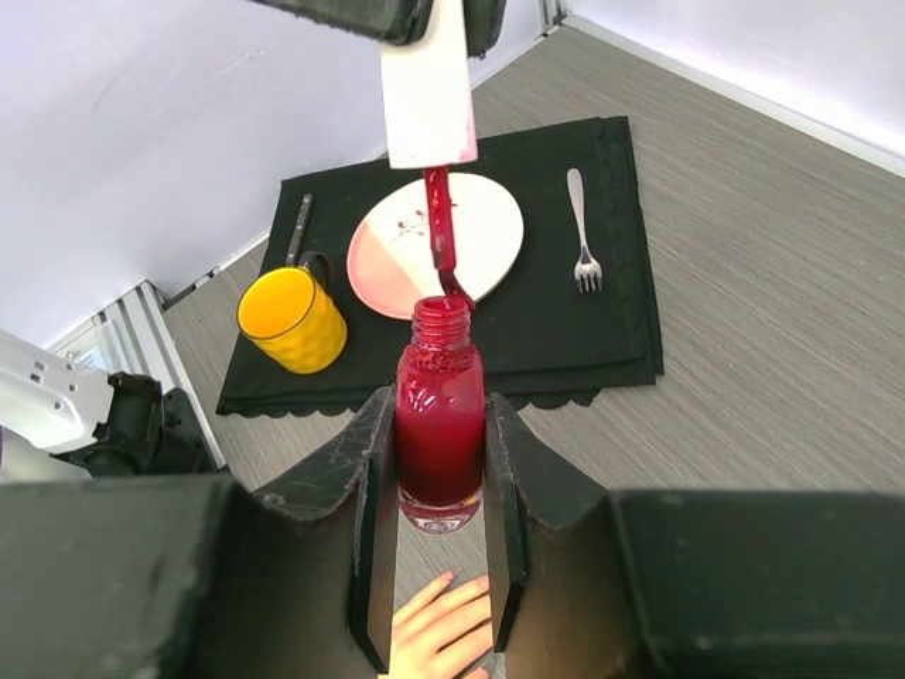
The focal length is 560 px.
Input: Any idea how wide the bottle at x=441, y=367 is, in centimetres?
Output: 1.9 cm.
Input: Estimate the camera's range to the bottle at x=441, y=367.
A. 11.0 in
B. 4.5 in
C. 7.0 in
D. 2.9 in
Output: B.
